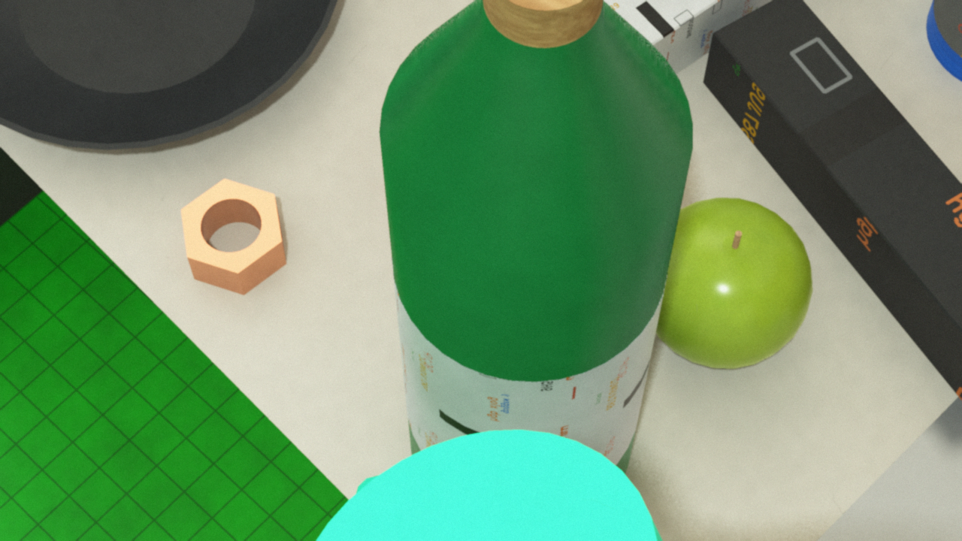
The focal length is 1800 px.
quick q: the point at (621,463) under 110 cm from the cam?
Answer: Yes
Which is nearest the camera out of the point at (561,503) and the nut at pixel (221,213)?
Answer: point at (561,503)
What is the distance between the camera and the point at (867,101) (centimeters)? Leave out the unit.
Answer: 73.5
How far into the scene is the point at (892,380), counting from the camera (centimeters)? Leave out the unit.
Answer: 72.2
